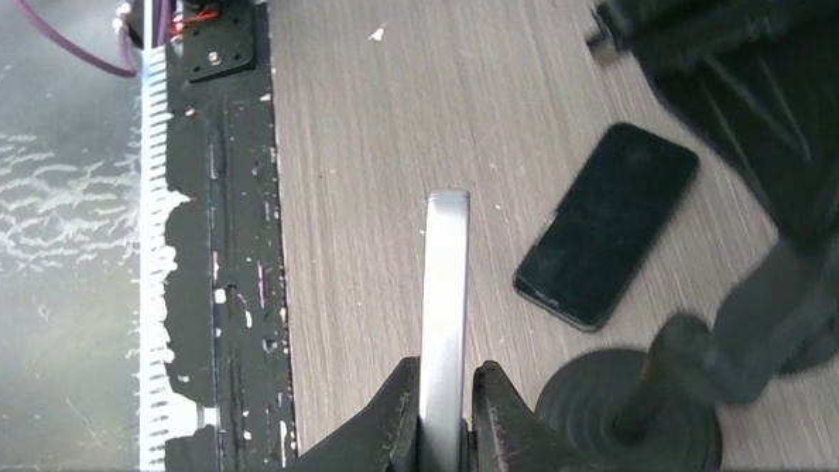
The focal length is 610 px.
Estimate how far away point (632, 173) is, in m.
0.429
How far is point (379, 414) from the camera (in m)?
0.105
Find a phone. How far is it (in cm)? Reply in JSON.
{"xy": [596, 239], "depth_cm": 42.2}
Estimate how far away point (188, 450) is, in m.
0.454
